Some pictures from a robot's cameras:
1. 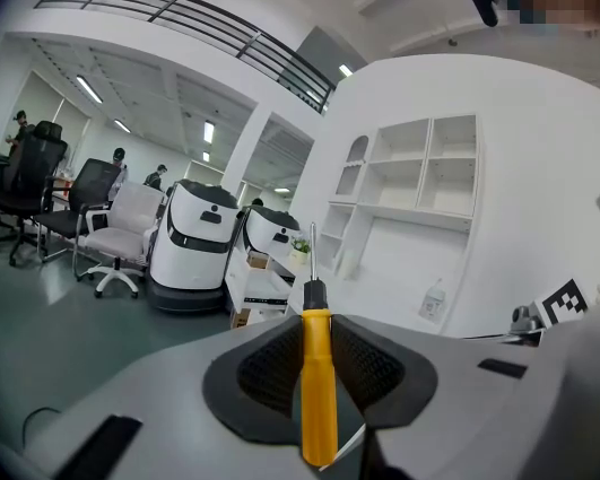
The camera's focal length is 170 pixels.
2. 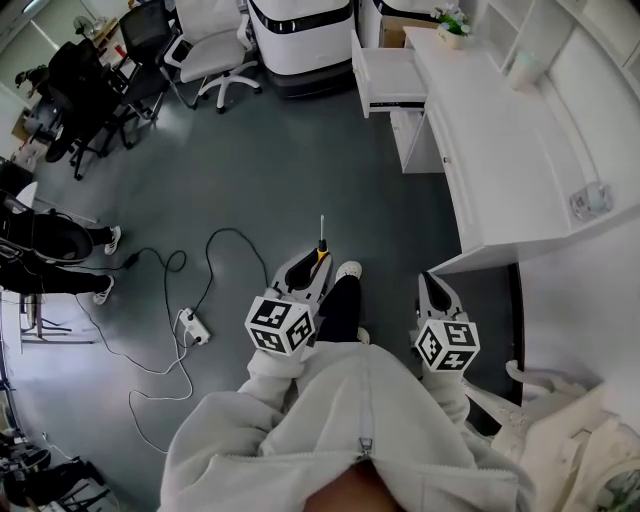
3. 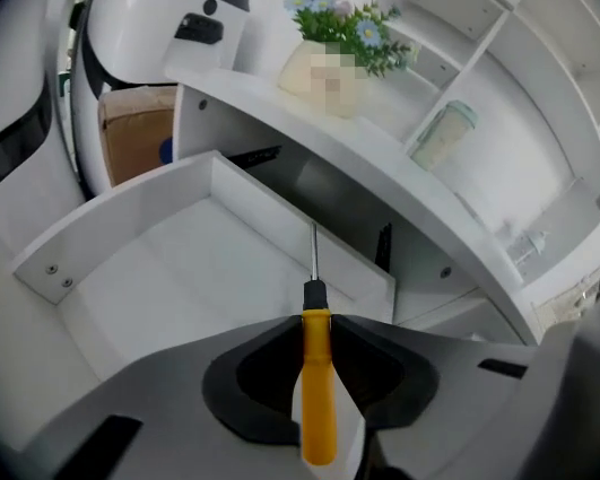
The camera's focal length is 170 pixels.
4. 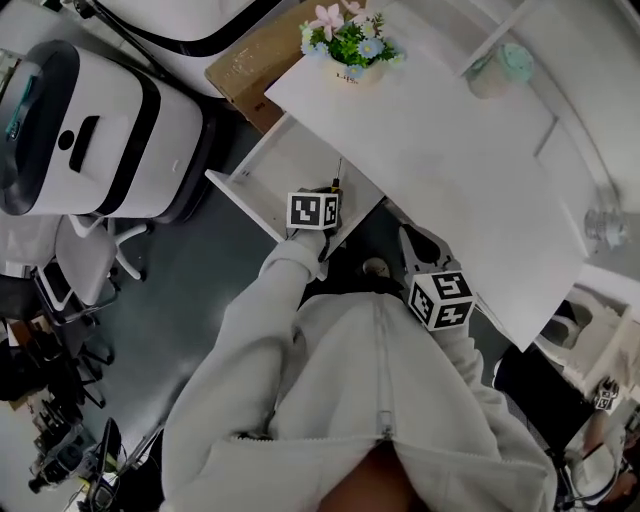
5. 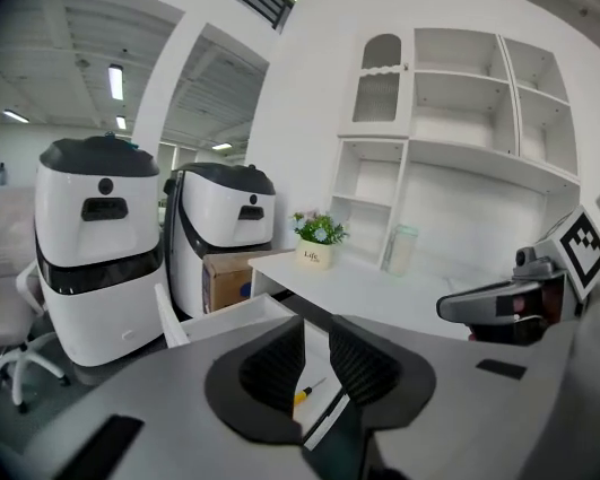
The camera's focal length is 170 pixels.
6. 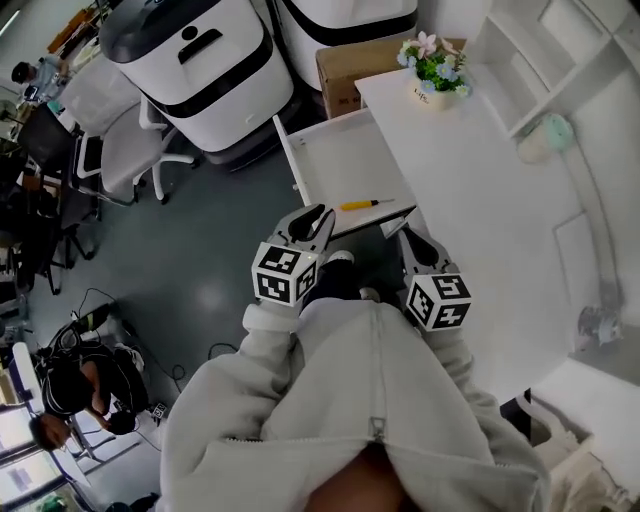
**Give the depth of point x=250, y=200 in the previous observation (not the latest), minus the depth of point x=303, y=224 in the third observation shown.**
62.6 centimetres

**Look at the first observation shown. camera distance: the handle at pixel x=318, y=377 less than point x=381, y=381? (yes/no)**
no

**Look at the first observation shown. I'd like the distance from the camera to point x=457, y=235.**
69.9 centimetres

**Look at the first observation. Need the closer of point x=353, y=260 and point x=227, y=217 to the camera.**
point x=353, y=260

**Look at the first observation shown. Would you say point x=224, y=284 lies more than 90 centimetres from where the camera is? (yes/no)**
yes

